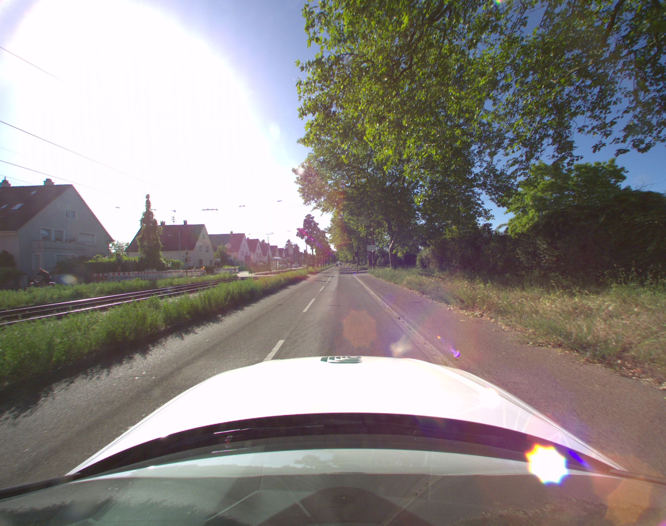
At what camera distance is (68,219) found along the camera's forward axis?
28.2 metres

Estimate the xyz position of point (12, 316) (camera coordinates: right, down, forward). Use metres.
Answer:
(-11.72, 1.94, 8.98)

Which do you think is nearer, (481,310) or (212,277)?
(481,310)

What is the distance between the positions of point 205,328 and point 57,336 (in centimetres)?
263

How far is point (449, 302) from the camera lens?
785 cm

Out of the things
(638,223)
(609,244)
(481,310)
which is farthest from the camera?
(609,244)

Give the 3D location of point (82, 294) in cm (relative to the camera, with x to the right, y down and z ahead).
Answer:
(-1318, 168, 1284)

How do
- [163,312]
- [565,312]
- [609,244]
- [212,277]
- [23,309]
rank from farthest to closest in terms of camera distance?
[212,277] → [23,309] → [609,244] → [163,312] → [565,312]

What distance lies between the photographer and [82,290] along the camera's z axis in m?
12.9

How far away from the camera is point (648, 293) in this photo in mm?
5130

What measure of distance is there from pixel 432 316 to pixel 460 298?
4.70 feet

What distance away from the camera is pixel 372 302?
31.1 ft

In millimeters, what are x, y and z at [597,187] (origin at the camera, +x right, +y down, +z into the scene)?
(37542, -10532, 35966)

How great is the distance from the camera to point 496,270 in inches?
622

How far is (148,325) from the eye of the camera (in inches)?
211

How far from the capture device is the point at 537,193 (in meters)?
32.3

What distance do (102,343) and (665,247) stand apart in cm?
1462

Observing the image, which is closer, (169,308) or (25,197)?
(169,308)

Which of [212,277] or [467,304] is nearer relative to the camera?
[467,304]

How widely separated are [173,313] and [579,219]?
15286 mm

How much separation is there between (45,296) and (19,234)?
872 inches

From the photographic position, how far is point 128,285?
51.7 ft

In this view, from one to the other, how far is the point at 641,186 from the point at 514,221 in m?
30.8
